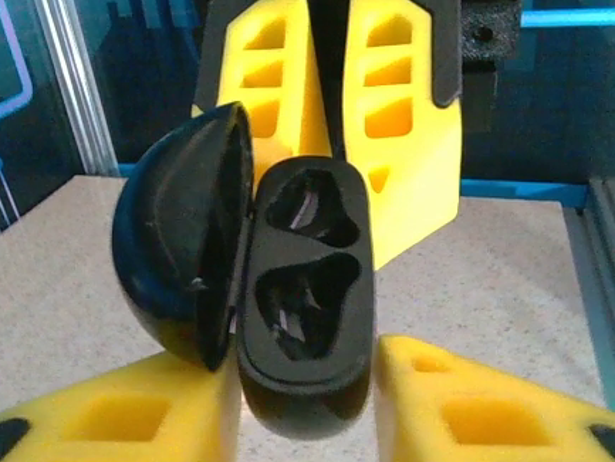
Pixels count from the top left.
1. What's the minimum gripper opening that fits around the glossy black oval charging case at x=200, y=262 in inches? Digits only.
1.6
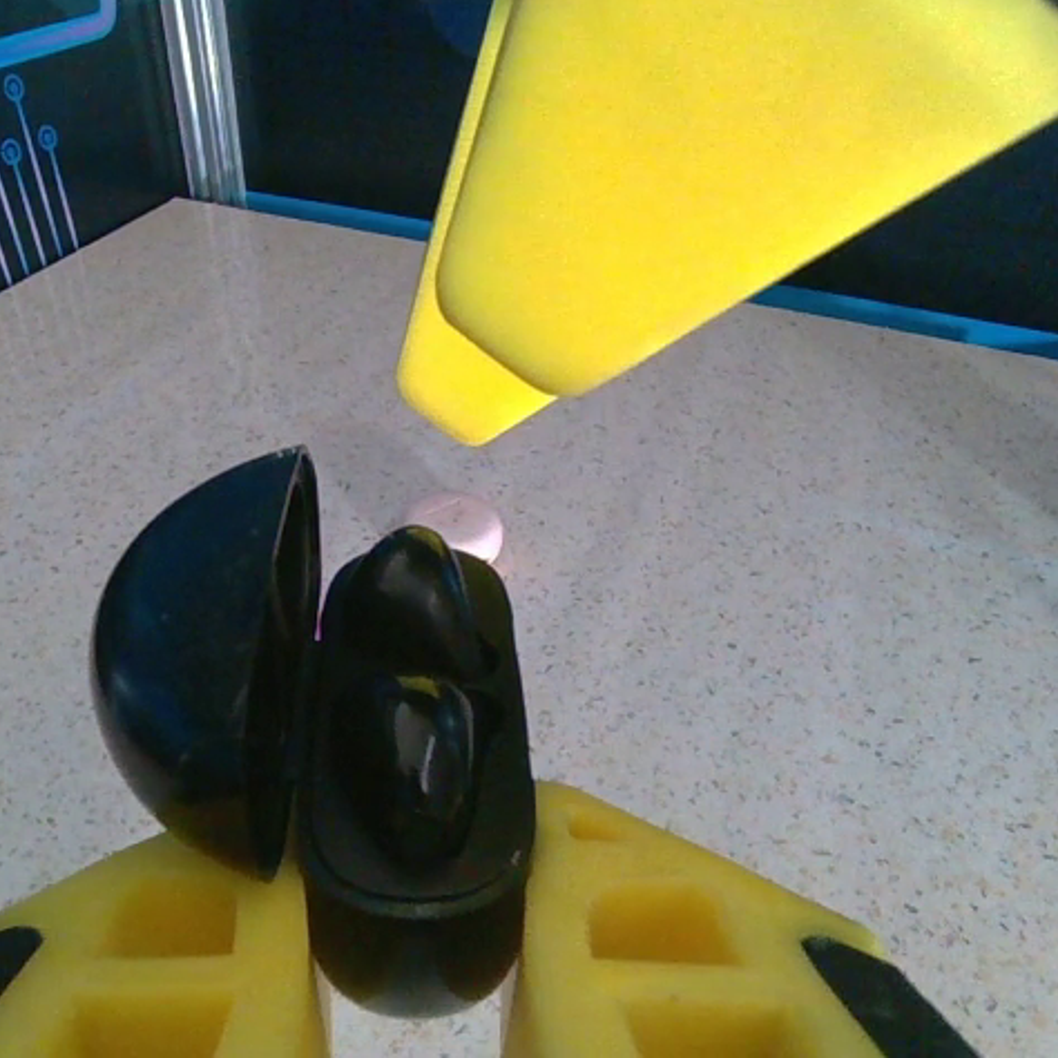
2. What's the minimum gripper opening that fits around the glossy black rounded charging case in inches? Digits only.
1.6
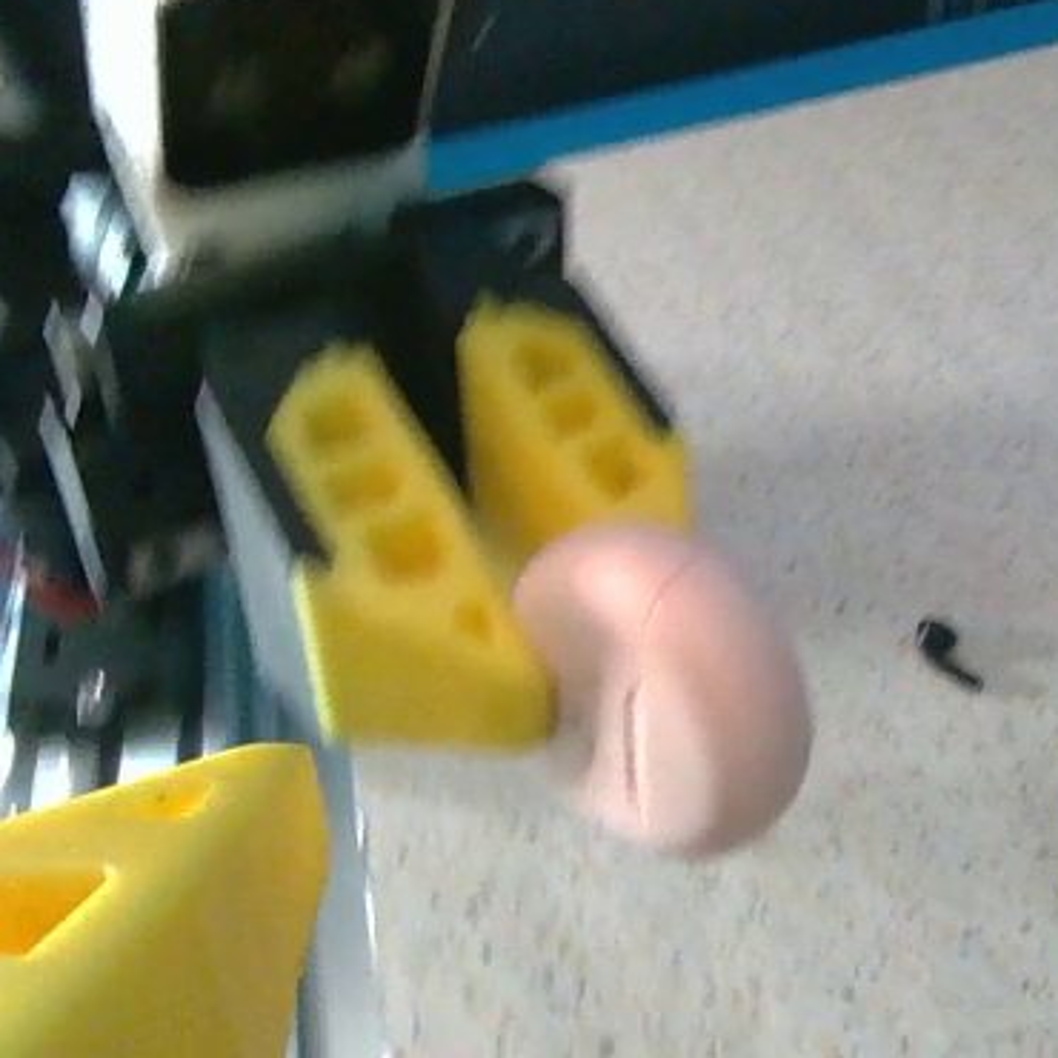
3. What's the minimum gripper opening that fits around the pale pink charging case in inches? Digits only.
1.3
